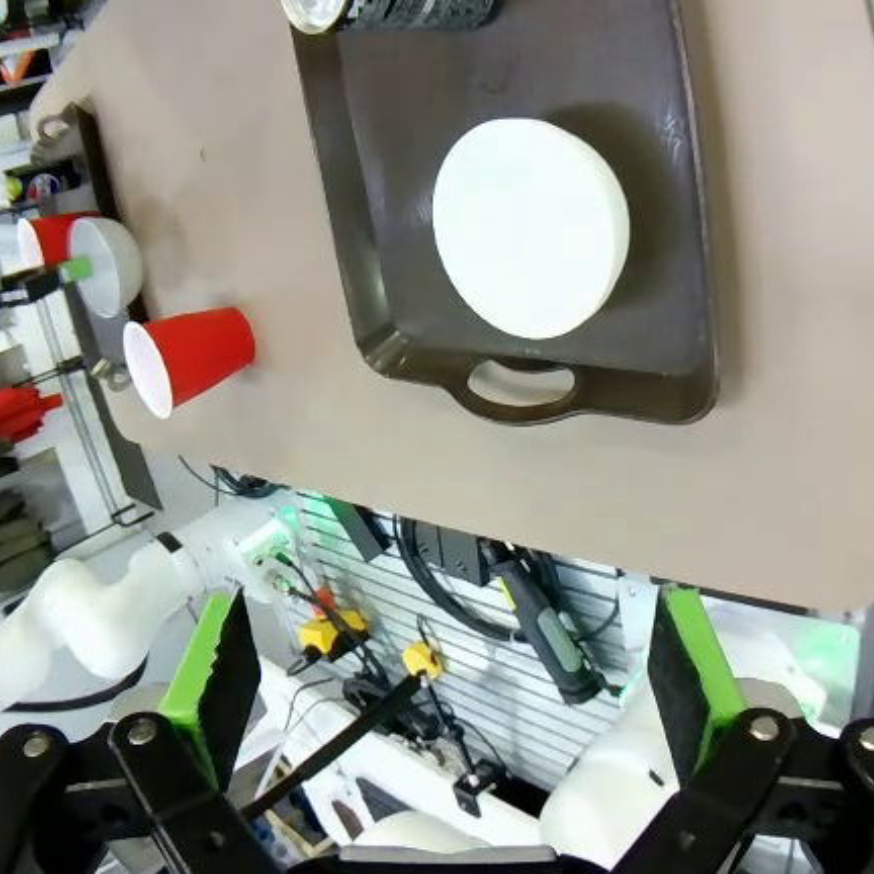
<question>open gripper how much for the cup at (x=179, y=357), in centimeters? Leave out the unit.</question>
<answer>8.1</answer>
<question>How much is the distance from the small white bowl at (x=98, y=237) to the tray at (x=583, y=49), in centimeters? Leave out the unit.</question>
<answer>60.4</answer>
<question>Is it the small white bowl at (x=98, y=237) or the tray at (x=583, y=49) that's closer to the camera?</question>
<answer>tray</answer>
